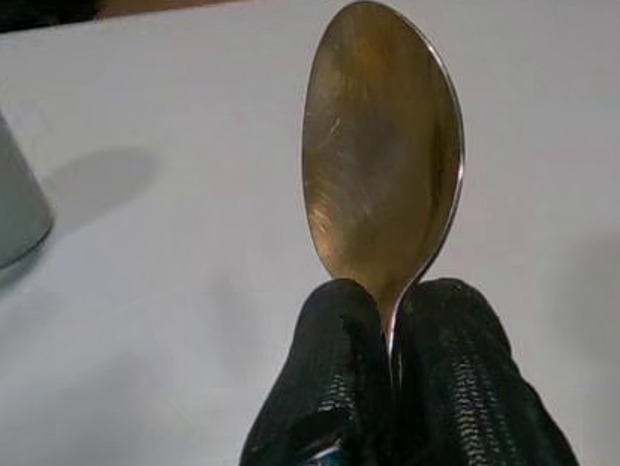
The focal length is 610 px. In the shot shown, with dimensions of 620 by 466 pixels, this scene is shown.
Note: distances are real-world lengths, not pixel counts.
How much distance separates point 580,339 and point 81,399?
0.652 feet

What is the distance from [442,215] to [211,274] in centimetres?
20.5

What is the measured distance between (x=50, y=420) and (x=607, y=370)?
21.4 centimetres

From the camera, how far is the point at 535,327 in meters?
0.234

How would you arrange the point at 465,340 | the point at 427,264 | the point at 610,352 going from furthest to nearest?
the point at 610,352 → the point at 427,264 → the point at 465,340

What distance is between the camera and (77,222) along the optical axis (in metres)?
0.356

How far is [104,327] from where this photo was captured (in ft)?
0.926

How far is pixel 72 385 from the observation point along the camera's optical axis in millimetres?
257

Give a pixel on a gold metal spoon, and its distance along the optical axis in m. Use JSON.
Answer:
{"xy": [382, 147], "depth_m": 0.117}

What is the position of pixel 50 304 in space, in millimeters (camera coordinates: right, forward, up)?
(-126, 302, -35)

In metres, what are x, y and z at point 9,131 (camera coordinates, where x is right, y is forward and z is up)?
(-0.159, 0.336, 0.054)

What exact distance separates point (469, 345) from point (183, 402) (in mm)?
187

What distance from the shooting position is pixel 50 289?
0.311 meters

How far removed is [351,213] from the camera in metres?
0.123

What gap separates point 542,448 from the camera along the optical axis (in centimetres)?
6.0

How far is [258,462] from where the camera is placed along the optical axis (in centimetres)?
6.4

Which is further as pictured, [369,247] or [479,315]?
[369,247]

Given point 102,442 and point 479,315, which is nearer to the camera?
point 479,315
